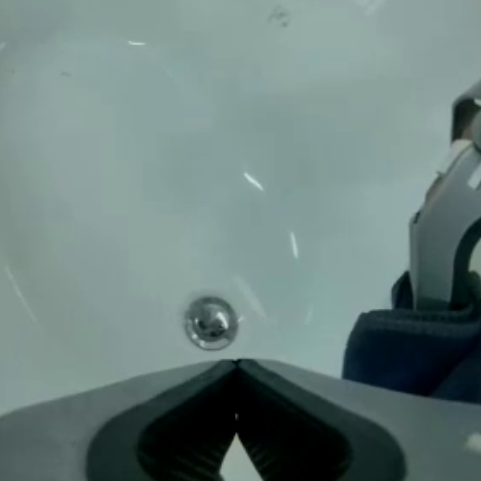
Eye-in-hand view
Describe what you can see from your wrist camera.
A glossy white basin with a round metal drain, my dark gripper fingers at the bottom, and a grey device with dark blue material at the right edge.
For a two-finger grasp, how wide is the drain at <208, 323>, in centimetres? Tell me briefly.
It's about 6.8cm across.
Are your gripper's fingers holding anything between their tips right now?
No, nothing visible
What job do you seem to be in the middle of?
I seem to be working in a white basin, possibly cleaning it, though the exact task isn't clear.
